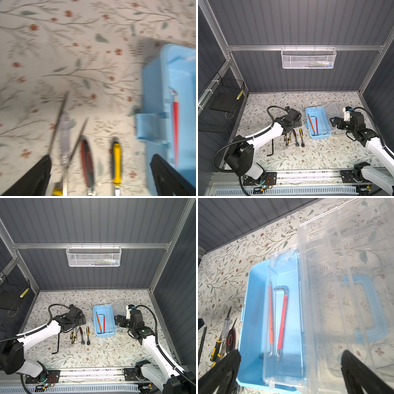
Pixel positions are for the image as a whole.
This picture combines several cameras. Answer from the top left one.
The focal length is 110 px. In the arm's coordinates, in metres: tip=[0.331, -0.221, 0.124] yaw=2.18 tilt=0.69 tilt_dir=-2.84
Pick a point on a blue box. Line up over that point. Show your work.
Blue box: at (153, 85)
Going straight down, the gripper lands at: (86, 141)
Offset right in the picture ≈ 0.119 m
Offset up in the picture ≈ 0.092 m
Picture right, in the arm's axes = (cos(yaw), sin(yaw)) = (cos(2.18), sin(2.18)) = (-0.572, 0.820)
Picture up, in the arm's axes = (-sin(yaw), cos(yaw)) = (-0.820, -0.572)
Move = offset right * picture right + offset up * picture up = 0.119 * (-0.572, 0.820) + 0.092 * (-0.820, -0.572) = (-0.144, 0.045) m
New position = tip + move = (0.331, -0.221) + (-0.144, 0.045) = (0.187, -0.176) m
Distance to move = sqrt((-0.144)^2 + 0.045^2) = 0.151 m
Already lined up (within 0.02 m)? 0.151 >= 0.02, so no
